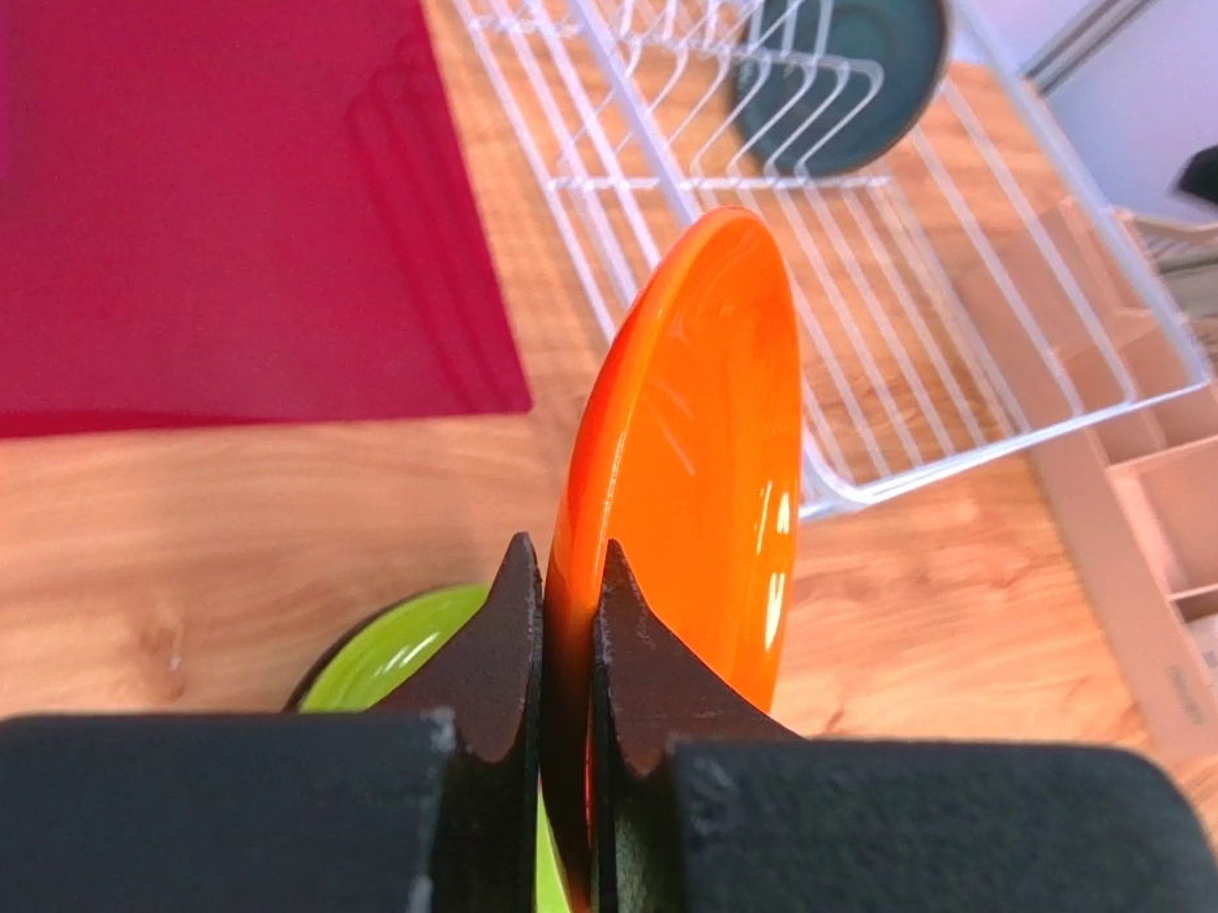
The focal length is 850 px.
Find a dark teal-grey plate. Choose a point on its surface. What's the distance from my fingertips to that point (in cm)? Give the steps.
Where the fingertips would meet: pixel (571, 560), depth: about 14.9 cm
Dark teal-grey plate: pixel (891, 22), depth: about 49.9 cm
Forward = object depth - fingertip depth = 49.9 - 14.9 = 35.0 cm
Right of the fingertips: about 18.9 cm
Down from the fingertips: about -27.4 cm
Distance = sqrt(forward^2 + right^2 + down^2) = sqrt(35.0^2 + 18.9^2 + (-27.4)^2) = 48.3 cm
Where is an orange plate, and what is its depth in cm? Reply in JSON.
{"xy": [688, 439], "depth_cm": 18.8}
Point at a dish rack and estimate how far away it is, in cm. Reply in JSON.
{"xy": [955, 374], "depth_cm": 54.4}
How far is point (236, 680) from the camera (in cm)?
28.8
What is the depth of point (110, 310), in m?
0.32
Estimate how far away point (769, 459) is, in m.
0.21
